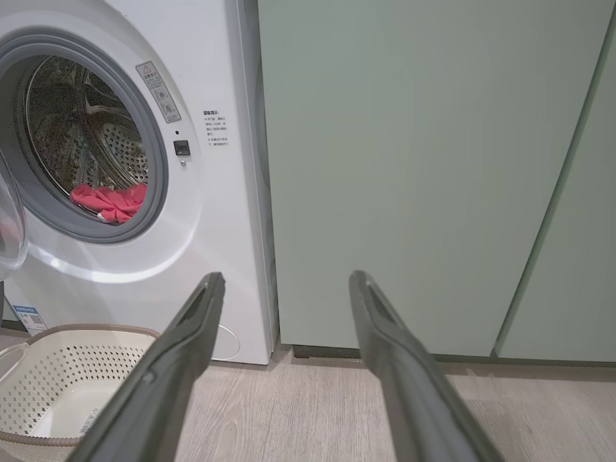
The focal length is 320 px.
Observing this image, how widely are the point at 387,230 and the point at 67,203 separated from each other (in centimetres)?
65.0

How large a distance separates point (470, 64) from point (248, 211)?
1.200 ft

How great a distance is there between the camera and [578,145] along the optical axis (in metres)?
0.462

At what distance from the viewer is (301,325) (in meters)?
0.637

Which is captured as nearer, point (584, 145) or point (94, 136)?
point (584, 145)

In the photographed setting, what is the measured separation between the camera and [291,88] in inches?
17.61

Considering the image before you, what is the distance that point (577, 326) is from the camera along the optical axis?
0.597m

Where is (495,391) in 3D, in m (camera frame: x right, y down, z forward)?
(0.406, 0.348, 0.671)

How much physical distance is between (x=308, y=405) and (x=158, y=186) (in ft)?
1.713

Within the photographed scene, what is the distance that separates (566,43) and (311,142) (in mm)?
335

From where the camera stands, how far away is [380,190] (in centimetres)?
50.6

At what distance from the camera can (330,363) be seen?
2.394ft

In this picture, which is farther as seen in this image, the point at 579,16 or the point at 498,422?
the point at 498,422

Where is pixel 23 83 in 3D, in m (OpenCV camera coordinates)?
(-0.495, -0.259, 0.516)

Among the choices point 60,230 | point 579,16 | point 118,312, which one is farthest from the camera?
point 118,312

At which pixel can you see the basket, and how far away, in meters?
[47, 385], 0.596 meters

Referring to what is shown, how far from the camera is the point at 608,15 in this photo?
39.0 centimetres

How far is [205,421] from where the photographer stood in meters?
0.591
